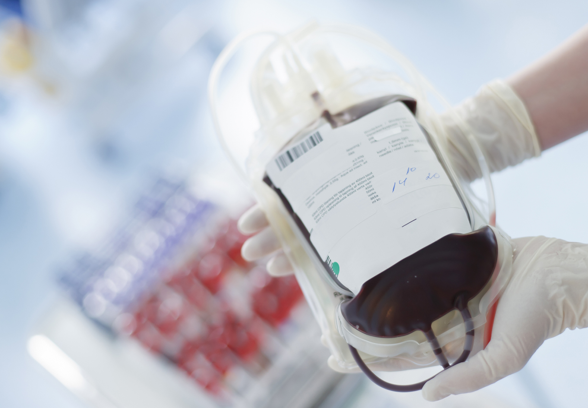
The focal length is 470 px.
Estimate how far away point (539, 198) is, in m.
0.421
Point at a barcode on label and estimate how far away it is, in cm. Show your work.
Pixel: (298, 150)
Endpoints: (277, 165), (320, 135)
Apparent size = √((320 - 277)² + (165 - 135)²) = 52 px
Real size ≈ 2.8 cm
Distance = focal length · real size / apparent size = 470 · 2.8 / 52 = 25.3 cm
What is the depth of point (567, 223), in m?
0.395
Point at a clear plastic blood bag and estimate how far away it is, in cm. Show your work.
Pixel: (367, 199)
Endpoints: (285, 35), (452, 364)
Apparent size = √((452 - 285)² + (364 - 35)²) = 369 px
Real size ≈ 19.5 cm
Distance = focal length · real size / apparent size = 470 · 19.5 / 369 = 24.8 cm
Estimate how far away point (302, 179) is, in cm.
25.2
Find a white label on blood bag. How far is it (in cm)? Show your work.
Pixel: (368, 192)
Endpoints: (271, 162), (470, 227)
Apparent size = √((470 - 271)² + (227 - 162)²) = 209 px
Real size ≈ 10.7 cm
Distance = focal length · real size / apparent size = 470 · 10.7 / 209 = 24.1 cm
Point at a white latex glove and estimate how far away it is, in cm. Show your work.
Pixel: (487, 129)
Endpoints: (243, 253), (525, 112)
Apparent size = √((525 - 243)² + (253 - 112)²) = 315 px
Real size ≈ 22.2 cm
Distance = focal length · real size / apparent size = 470 · 22.2 / 315 = 33.1 cm
